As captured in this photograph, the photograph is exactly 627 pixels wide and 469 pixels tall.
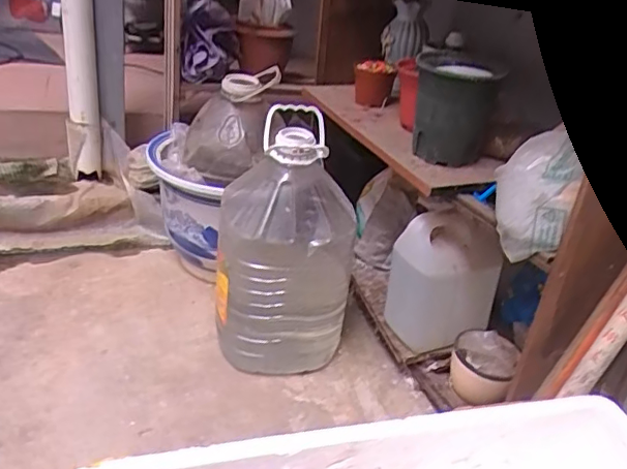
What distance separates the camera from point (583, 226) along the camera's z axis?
0.750 m

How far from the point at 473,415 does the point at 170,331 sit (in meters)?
0.758

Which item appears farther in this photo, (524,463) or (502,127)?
(502,127)

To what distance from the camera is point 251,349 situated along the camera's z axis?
116.1 centimetres

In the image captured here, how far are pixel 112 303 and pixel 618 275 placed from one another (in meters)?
1.026

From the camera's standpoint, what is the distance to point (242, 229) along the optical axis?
1.083 meters

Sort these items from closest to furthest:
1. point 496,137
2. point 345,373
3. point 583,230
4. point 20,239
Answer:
point 583,230 < point 496,137 < point 345,373 < point 20,239

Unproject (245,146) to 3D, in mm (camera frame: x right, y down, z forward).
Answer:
(-149, -194, 1270)

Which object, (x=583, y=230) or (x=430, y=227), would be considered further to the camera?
(x=430, y=227)

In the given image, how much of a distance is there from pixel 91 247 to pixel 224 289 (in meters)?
0.582

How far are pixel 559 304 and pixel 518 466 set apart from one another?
0.226 metres

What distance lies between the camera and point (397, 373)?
46.44 inches

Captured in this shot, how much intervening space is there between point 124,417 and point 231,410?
0.633 feet

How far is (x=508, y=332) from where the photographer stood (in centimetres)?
123.0

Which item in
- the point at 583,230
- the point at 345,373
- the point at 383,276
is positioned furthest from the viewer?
the point at 383,276

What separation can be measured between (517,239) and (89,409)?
806 millimetres

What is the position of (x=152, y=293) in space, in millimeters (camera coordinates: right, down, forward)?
(-388, 144, 1394)

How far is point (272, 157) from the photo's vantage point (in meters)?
1.001

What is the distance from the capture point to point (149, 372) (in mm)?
1163

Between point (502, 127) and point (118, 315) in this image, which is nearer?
point (502, 127)

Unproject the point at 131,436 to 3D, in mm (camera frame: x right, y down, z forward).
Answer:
(-322, 359, 1026)

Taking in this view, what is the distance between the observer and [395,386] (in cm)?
115.4

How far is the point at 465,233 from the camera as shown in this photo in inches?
41.33
